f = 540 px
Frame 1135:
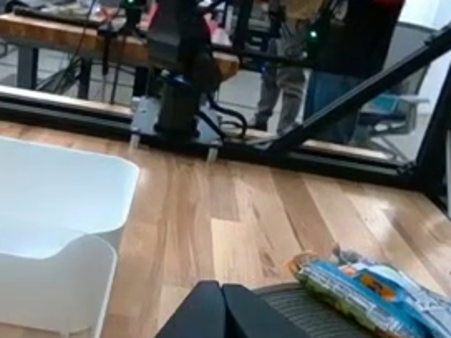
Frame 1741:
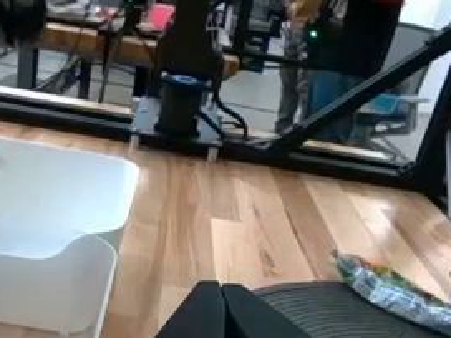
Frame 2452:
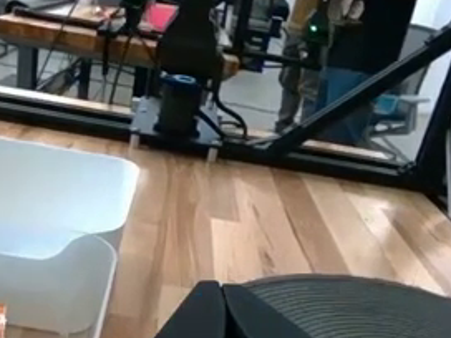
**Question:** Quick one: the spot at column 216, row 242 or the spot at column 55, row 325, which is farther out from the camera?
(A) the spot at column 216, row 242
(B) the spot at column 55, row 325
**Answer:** A

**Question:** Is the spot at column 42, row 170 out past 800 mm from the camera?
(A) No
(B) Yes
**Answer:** A

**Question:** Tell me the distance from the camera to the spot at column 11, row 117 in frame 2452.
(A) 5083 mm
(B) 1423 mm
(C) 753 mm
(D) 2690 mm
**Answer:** C

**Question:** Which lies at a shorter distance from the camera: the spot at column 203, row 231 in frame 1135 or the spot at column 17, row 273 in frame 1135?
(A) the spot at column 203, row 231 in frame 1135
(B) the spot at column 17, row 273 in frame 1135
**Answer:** B

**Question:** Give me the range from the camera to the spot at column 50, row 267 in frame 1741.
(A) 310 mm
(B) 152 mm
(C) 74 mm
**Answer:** A

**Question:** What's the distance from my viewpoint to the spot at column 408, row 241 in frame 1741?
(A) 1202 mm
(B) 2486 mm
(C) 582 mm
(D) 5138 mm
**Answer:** C

